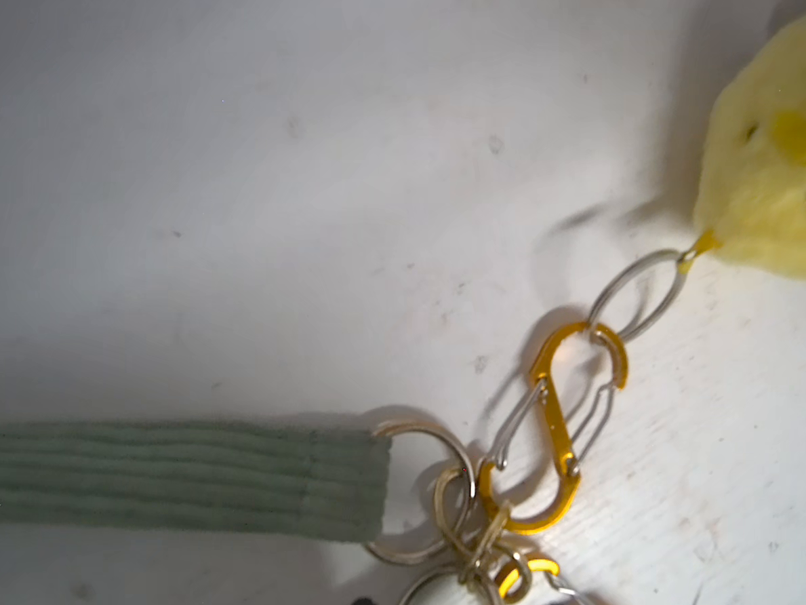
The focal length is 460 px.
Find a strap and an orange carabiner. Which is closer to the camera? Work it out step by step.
Strap: at (238, 477), depth: about 9.5 cm
Orange carabiner: at (541, 393), depth: about 11.7 cm
Compare the depths: 9.5 < 11.7
Closer: strap
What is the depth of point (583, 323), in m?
0.12
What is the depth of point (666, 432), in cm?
12.9
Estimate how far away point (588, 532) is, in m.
0.12
